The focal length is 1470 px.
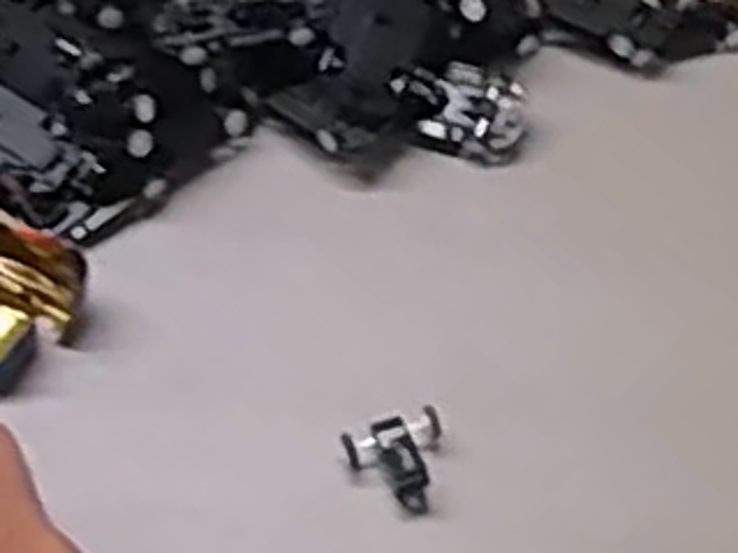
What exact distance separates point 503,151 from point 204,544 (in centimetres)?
18.2

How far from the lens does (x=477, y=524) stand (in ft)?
1.491

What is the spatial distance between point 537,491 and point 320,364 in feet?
0.280

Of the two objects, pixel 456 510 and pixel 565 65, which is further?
pixel 565 65

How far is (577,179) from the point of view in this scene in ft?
1.734

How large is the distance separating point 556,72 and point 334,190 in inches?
3.89

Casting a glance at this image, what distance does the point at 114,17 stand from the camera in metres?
0.552

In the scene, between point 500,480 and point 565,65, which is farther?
point 565,65

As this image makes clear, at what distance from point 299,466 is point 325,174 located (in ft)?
0.389

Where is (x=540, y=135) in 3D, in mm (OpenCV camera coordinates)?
(63, -52, 539)

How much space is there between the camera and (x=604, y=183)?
20.73 inches

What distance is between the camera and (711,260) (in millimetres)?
505

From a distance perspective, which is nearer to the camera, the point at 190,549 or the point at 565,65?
the point at 190,549

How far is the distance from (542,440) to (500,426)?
0.014m

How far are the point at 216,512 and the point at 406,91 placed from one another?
166 millimetres

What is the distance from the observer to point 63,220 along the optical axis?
20.23 inches

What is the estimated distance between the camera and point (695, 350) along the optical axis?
0.486 metres

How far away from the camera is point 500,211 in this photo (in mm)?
523

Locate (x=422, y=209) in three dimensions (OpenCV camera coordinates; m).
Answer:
(0.019, -0.024, 0.528)

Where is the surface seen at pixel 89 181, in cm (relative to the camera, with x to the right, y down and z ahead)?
(-9.7, -3.3, 51.5)

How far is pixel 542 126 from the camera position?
0.541 meters
